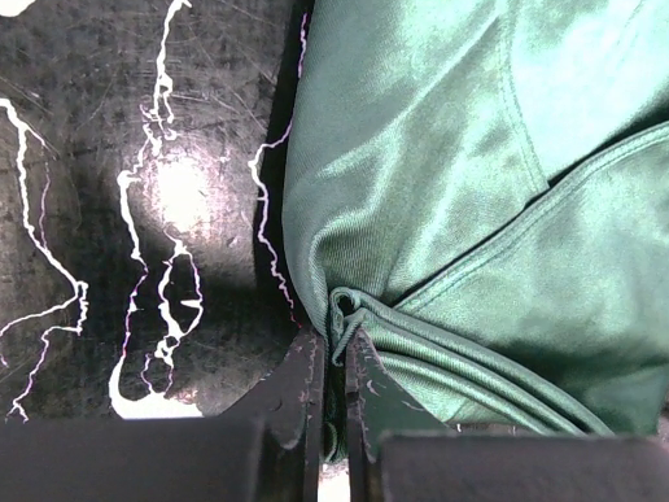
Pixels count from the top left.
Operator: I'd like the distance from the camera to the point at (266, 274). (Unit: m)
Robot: 0.148
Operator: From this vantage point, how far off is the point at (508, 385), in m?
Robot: 0.194
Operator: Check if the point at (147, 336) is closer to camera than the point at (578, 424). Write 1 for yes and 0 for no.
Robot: 1
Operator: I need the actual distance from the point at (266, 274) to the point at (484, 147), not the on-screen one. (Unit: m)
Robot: 0.090
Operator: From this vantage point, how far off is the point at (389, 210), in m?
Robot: 0.160
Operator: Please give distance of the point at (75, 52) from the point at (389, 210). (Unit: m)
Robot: 0.093
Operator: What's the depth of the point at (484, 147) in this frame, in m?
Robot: 0.178
